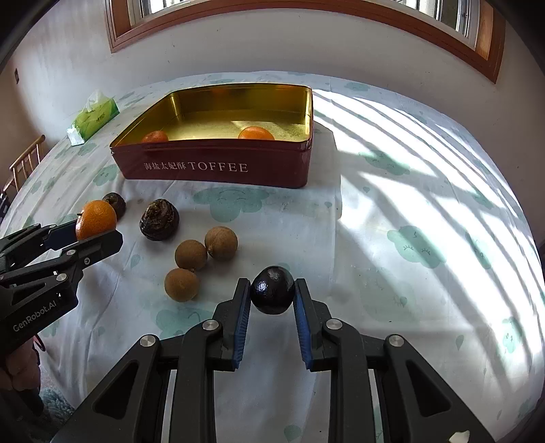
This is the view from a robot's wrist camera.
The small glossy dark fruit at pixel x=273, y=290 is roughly 2.7 cm across.
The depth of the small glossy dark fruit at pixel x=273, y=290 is 10.6 cm.
